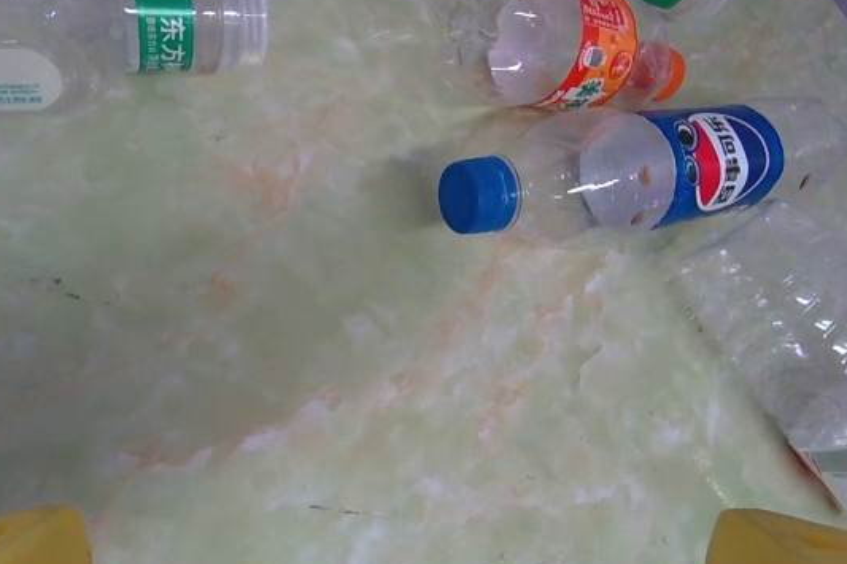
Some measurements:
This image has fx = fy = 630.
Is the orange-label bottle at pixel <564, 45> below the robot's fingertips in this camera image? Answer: nope
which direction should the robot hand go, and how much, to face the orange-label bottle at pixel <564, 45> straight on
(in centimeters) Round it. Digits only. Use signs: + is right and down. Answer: [7, -4]
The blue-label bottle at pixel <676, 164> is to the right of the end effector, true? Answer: yep
